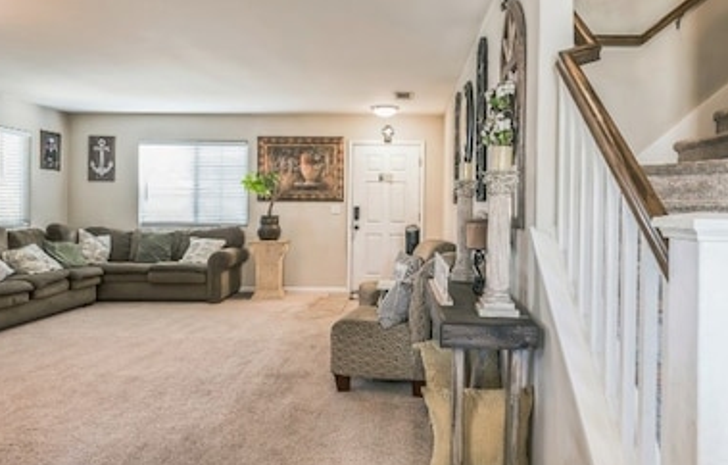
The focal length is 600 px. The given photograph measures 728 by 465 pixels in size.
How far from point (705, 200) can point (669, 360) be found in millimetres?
1679

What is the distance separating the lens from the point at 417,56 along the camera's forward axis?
16.3 feet

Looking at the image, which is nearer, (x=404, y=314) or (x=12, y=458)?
(x=12, y=458)

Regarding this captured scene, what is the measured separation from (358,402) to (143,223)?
19.4ft

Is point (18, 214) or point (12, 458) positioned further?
point (18, 214)

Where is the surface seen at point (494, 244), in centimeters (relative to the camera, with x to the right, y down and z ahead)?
(52, 5, 236)

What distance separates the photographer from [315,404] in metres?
3.69

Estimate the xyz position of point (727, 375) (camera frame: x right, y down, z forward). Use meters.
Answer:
(0.69, 0.27, 1.12)

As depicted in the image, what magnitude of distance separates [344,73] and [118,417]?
3.55m

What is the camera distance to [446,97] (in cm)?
688

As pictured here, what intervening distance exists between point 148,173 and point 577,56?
753 cm

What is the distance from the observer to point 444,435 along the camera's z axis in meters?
2.63

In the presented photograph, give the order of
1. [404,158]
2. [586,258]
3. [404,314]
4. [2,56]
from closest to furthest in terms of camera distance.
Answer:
[586,258] < [404,314] < [2,56] < [404,158]

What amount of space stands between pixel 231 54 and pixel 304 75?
3.14 feet

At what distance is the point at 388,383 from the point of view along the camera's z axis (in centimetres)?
413

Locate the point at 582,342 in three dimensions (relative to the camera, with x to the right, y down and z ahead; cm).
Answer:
(74, 37, 200)

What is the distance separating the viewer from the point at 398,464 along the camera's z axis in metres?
2.86

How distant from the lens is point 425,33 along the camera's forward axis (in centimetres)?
427

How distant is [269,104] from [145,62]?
7.58ft

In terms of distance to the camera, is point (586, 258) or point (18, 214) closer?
point (586, 258)

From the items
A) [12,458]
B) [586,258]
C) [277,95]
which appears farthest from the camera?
[277,95]

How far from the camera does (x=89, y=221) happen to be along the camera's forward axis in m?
8.77

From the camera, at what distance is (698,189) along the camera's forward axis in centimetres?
270
